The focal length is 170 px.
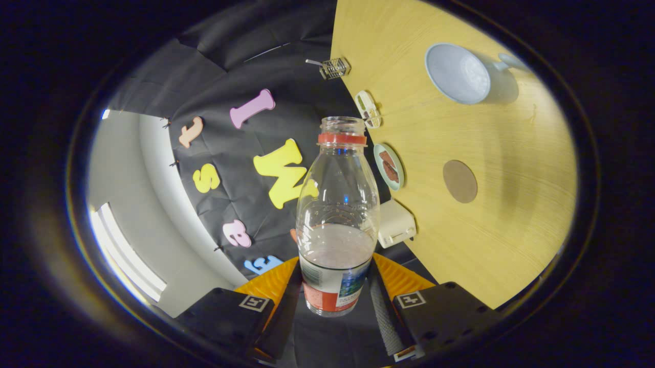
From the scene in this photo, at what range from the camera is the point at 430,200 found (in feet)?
1.414

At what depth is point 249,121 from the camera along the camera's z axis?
2.675 ft

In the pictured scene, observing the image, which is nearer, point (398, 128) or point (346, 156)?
point (346, 156)

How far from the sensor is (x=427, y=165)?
376 mm

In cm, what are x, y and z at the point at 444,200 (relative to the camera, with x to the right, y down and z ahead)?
(28.2, 2.9, 35.3)

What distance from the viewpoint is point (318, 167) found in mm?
96

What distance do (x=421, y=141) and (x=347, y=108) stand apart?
0.536 meters

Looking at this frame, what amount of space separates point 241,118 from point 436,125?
988 mm

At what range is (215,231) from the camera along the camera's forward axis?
1125 mm

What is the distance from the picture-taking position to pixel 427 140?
32.2 centimetres

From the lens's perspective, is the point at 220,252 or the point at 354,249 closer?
the point at 354,249

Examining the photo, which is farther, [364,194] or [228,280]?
[228,280]

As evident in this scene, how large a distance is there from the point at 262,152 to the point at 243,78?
61.9cm

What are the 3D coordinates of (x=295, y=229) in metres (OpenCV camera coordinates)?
(-0.229, 0.278, 0.996)

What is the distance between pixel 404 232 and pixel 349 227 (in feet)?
1.739

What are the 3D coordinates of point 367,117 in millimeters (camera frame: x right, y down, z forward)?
(138, -328, 591)

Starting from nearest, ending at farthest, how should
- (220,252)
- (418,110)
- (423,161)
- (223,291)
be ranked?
(223,291), (418,110), (423,161), (220,252)

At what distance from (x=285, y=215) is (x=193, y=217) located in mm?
1099

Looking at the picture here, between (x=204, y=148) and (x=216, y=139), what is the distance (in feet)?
0.494

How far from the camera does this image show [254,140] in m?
0.860

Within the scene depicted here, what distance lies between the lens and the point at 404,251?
0.929 m

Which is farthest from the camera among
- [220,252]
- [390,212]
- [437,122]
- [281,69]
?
[220,252]

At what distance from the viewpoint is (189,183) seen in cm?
101.8
